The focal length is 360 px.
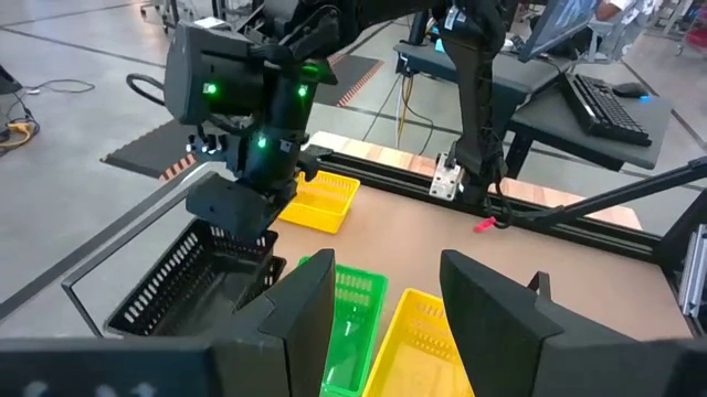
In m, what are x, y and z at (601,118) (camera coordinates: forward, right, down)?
(0.932, 0.644, -0.220)

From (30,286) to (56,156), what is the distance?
1.09 meters

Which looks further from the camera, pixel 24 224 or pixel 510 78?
pixel 24 224

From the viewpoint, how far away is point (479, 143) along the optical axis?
59.9 cm

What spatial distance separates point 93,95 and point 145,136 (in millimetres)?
883

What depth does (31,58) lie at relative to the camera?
324.8 cm

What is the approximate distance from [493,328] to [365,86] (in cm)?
356.9

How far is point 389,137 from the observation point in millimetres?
2682

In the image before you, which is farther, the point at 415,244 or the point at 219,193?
the point at 415,244

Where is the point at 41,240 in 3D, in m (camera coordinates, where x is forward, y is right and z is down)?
(1.650, -1.470, 0.182)

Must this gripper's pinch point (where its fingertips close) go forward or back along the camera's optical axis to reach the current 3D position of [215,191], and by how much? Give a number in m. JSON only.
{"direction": "forward", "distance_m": 0.201}

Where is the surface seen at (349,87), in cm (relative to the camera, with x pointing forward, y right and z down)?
(339.7, -6.6, -108.8)

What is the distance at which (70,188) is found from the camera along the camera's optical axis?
196.5 cm

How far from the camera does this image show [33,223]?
173.5cm

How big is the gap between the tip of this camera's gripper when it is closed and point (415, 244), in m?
0.54

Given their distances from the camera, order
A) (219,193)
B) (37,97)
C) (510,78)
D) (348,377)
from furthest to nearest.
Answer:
(37,97) > (510,78) > (348,377) > (219,193)

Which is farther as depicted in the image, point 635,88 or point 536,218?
point 635,88

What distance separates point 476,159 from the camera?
63.2 centimetres

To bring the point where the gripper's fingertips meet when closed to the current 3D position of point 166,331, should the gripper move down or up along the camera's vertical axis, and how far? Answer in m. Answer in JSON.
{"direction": "down", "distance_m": 0.131}

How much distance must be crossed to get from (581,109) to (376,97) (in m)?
2.40

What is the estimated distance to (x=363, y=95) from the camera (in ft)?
10.76

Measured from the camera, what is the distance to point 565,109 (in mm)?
1057

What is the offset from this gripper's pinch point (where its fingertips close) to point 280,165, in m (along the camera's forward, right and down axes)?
(0.234, -0.083, -0.054)

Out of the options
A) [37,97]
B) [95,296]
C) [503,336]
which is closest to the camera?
[503,336]

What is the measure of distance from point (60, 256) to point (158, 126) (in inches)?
49.05

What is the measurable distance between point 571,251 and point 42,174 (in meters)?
2.61

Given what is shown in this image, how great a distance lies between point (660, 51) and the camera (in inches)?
204.19
